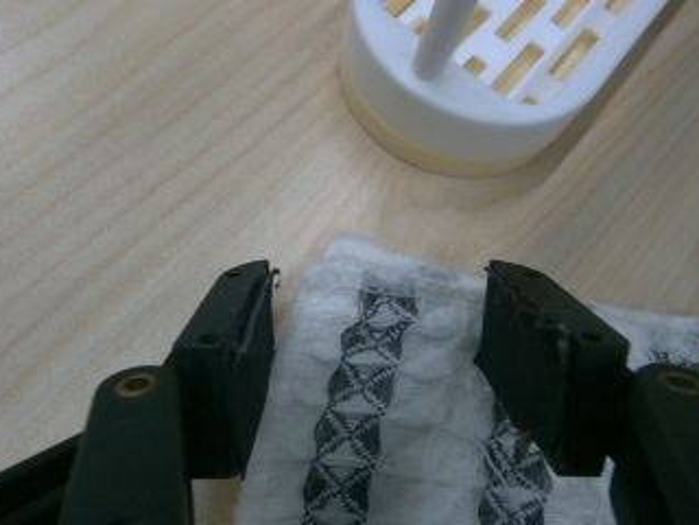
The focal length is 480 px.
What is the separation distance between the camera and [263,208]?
122 millimetres

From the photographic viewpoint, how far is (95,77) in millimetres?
127

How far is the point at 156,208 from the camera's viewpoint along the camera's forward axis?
0.12 m

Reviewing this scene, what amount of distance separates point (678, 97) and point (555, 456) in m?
0.13

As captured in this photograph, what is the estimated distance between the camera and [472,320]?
117 mm

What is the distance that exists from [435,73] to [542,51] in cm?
4.3

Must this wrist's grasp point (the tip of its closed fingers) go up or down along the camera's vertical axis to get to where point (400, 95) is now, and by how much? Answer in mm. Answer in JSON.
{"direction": "up", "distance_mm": 47}

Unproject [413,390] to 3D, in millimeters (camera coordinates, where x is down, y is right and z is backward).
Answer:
(30, 15, -110)

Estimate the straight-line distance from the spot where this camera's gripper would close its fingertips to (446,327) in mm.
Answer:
18

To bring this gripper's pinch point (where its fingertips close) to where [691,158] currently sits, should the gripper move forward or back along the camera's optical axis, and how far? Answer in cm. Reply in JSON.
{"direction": "forward", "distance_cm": 2.6}

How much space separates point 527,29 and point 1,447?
0.546ft

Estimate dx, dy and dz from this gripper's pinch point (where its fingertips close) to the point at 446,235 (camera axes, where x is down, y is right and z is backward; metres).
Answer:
(-0.015, 0.017, -0.011)

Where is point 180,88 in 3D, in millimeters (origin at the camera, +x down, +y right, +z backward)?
(-48, -46, -129)

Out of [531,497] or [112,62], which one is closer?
[531,497]

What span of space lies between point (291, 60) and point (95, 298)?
8.3cm

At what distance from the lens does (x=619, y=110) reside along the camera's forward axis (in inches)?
5.60

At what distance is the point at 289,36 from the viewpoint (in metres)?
0.14

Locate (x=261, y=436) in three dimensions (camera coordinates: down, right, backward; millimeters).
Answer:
(39, -20, -105)

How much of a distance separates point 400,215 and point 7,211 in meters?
0.10

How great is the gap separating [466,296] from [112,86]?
0.11 metres

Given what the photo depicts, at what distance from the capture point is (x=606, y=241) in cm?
12.9

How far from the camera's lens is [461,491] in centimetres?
10.6

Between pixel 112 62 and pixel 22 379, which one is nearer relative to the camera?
pixel 22 379

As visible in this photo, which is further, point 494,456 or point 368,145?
point 368,145

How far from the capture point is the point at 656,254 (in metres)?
0.13
